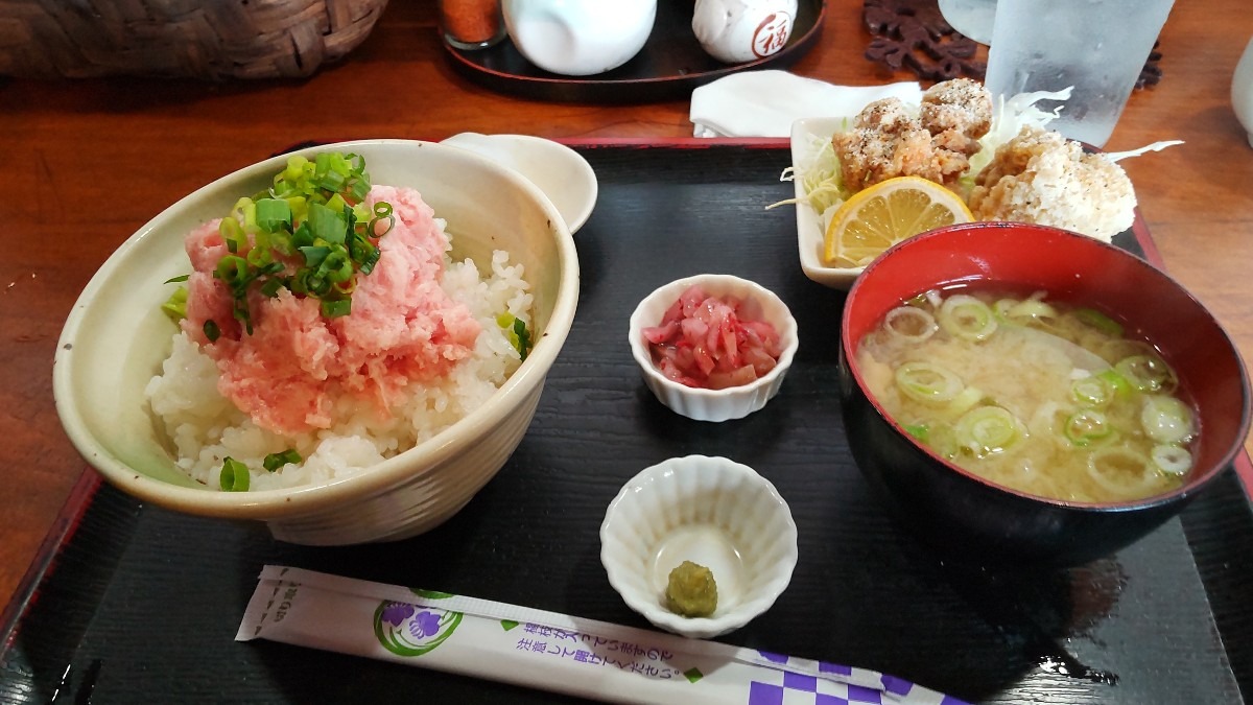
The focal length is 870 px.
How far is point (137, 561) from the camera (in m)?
0.27
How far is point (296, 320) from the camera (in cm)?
24.8
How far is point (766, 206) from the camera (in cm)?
38.6
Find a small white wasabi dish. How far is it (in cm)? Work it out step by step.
Position in the image: (701, 536)
Edge pixels: (600, 531), (796, 550)
Apparent size = sqrt((796 - 600)**2 + (550 - 531)**2) = 197 px
Actual size ~ 6.0 cm
Distance from the camera = focal length * actual size / apparent size = 870 * 6.0 / 197 = 26.5 cm
